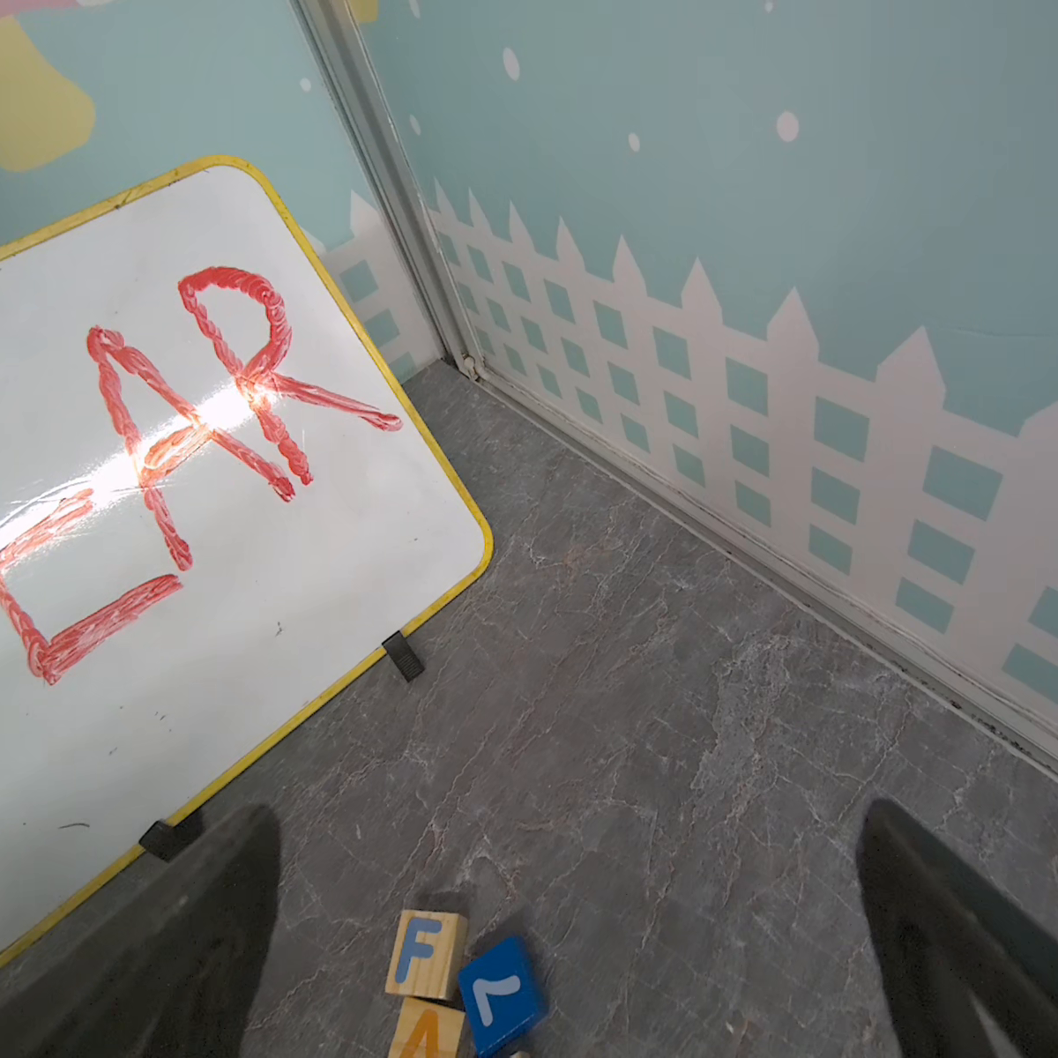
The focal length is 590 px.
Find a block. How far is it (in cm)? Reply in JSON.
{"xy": [428, 953], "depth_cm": 27.4}
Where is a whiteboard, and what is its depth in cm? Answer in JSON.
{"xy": [234, 629], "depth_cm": 34.9}
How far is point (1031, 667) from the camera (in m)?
0.31
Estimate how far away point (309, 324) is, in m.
0.36
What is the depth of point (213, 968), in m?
0.07
